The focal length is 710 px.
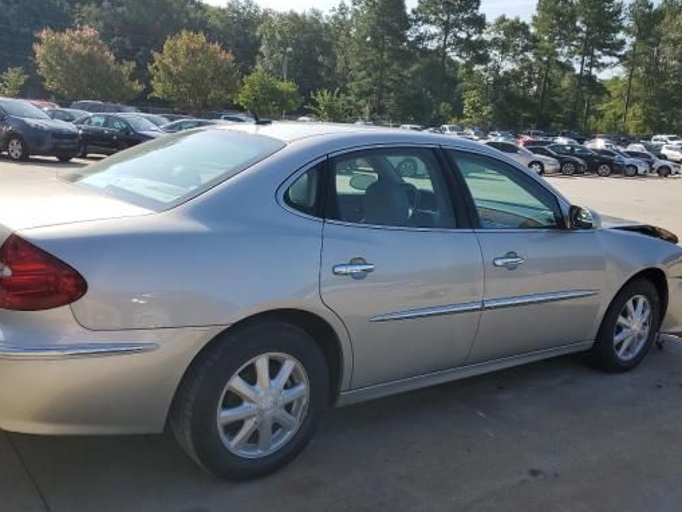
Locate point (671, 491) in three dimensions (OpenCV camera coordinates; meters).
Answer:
(1.59, 1.13, 3.40)

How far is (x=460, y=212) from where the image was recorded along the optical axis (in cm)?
386

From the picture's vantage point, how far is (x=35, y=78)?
76291 millimetres

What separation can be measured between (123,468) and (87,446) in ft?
0.96

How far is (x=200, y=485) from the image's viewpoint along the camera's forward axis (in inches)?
123

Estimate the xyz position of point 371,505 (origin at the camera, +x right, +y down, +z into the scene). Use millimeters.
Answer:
(135, 1095, 3068)

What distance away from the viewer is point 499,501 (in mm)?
3181

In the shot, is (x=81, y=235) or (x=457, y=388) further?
(x=457, y=388)

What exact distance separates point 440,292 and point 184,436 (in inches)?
57.5

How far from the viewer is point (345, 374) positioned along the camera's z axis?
11.1ft

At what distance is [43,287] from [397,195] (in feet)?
6.02

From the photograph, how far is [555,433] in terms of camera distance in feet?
13.0

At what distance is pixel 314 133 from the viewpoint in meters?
3.63

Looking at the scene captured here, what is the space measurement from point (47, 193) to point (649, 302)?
3986 millimetres

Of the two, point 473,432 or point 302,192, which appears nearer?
point 302,192

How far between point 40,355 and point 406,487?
1.72 meters

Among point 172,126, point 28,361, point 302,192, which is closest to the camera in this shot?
point 28,361

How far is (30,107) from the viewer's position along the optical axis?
1867cm

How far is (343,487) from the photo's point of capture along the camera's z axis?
126 inches

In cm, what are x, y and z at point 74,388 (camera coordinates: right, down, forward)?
(-101, 50, 265)

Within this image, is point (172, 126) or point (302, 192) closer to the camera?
point (302, 192)

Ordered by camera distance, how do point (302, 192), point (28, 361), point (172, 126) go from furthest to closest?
point (172, 126), point (302, 192), point (28, 361)

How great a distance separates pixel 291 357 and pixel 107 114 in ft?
63.7
